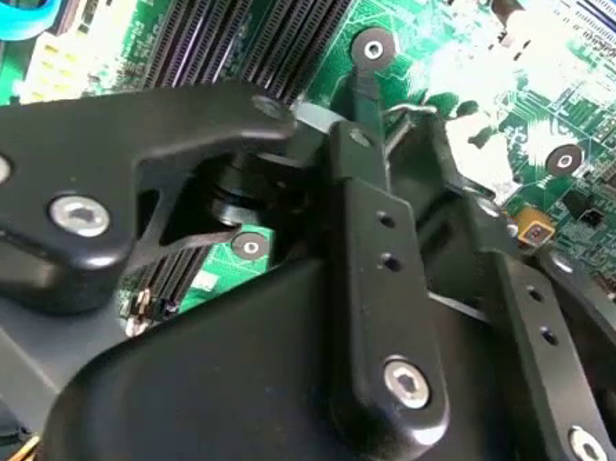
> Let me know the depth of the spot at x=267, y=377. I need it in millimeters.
The spot at x=267, y=377 sits about 68 millimeters away.
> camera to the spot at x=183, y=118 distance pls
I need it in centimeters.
Roughly 10 centimeters.
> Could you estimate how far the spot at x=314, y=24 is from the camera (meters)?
About 0.14 meters from the camera.
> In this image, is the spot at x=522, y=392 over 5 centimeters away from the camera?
Yep
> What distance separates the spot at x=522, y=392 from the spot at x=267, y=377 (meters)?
Somewhere around 0.04 meters.
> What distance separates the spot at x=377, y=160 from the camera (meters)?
Roughly 0.12 meters from the viewpoint.
